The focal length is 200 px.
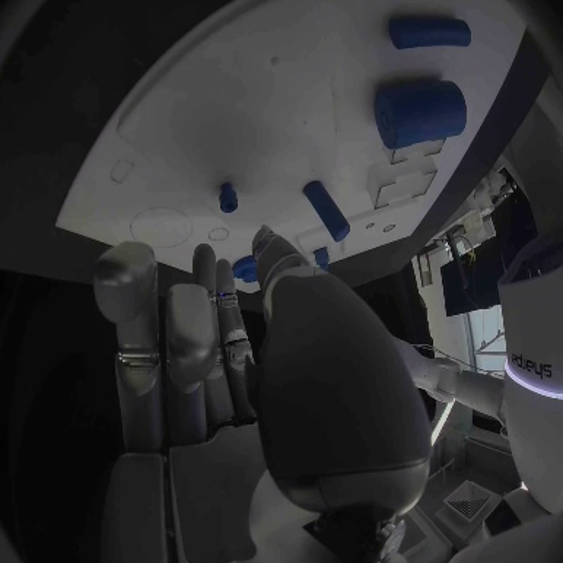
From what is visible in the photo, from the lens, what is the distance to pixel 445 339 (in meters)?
3.10

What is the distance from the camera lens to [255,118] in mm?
103

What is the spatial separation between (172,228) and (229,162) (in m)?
0.10

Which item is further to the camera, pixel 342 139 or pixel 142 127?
pixel 342 139

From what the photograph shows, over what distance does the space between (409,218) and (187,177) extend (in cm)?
35.2

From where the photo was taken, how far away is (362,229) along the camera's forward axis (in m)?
0.31

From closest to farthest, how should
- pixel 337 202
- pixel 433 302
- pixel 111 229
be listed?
pixel 111 229 → pixel 337 202 → pixel 433 302

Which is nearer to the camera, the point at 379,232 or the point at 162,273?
the point at 162,273

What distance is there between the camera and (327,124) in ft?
0.39

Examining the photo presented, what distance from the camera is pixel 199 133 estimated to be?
0.322 feet

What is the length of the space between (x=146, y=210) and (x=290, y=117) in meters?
0.14

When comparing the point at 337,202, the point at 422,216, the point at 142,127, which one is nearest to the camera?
the point at 142,127

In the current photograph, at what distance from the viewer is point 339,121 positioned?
0.430 ft

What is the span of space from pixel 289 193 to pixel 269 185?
0.02 meters

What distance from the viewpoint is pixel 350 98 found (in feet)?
0.37

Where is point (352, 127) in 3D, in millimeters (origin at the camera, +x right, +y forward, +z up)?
(58, 137, 101)

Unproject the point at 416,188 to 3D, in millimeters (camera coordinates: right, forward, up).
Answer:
(158, 192, 91)

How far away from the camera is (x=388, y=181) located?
17.7 centimetres

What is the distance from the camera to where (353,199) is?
0.23 m

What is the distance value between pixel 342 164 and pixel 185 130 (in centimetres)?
13.9

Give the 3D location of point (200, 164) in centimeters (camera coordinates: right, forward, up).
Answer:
(-5.3, 11.7, 6.5)

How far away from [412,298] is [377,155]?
227.1cm

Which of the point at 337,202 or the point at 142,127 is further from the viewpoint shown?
the point at 337,202
